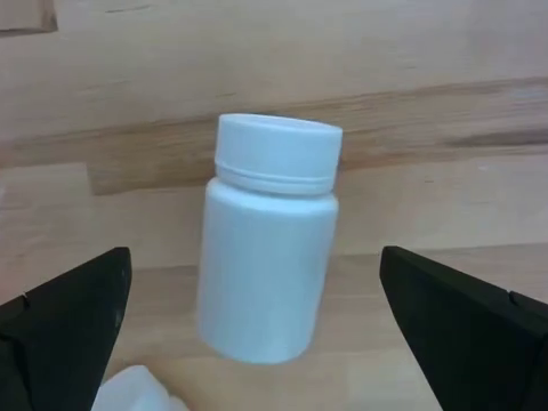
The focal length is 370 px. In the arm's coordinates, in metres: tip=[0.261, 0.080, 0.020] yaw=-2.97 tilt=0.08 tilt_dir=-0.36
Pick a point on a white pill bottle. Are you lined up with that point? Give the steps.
White pill bottle: pixel (270, 268)
Where the gripper would land: (266, 266)
Offset right in the picture: about 0.001 m
Offset up in the picture: about 0.003 m
Picture right, in the arm's axes = (cos(yaw), sin(yaw)) = (cos(-2.97), sin(-2.97)) = (-0.985, -0.171)
Picture up, in the arm's axes = (-sin(yaw), cos(yaw)) = (0.171, -0.985)
Move = offset right * picture right + offset up * picture up = 0.001 * (-0.985, -0.171) + 0.003 * (0.171, -0.985) = (0.000, -0.003) m
New position = tip + move = (0.261, 0.080) + (0.000, -0.003) = (0.261, 0.077) m
Distance to move = sqrt(0.000^2 + (-0.003)^2) = 0.003 m
Lined up (within 0.02 m)? 0.003 < 0.02, so yes
